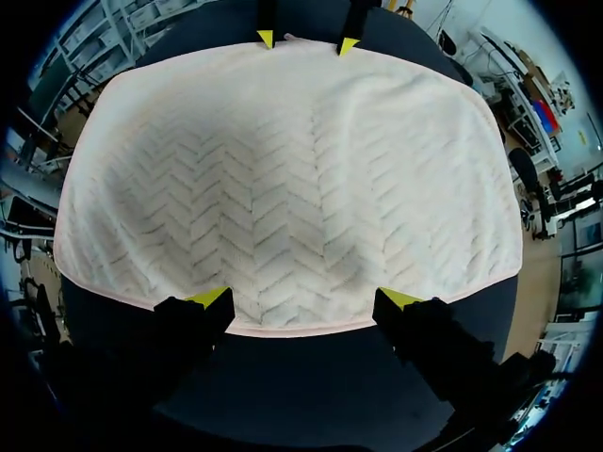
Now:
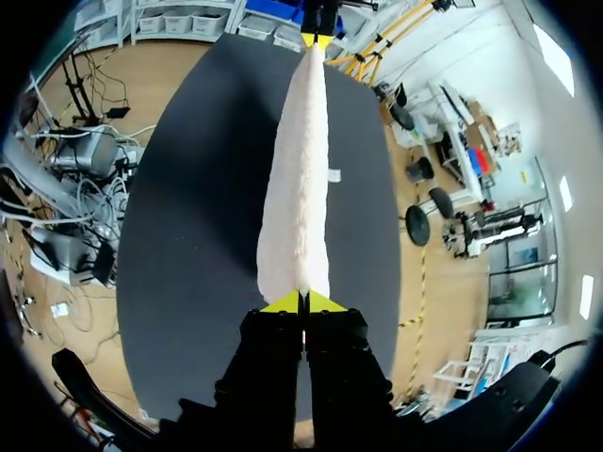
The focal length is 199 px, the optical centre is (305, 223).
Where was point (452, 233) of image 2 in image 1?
[530, 209]
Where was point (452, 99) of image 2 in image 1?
[500, 46]
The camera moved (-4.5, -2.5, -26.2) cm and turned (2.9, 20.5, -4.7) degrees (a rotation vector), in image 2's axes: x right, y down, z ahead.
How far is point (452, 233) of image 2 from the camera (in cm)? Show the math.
Match in image 1: (530, 209)
Lens distortion: too large to triangulate
Depth by eye ≈ 198.2 cm
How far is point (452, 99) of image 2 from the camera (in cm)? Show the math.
Match in image 1: (500, 46)
Lens distortion: too large to triangulate
Depth by eye ≈ 135.8 cm
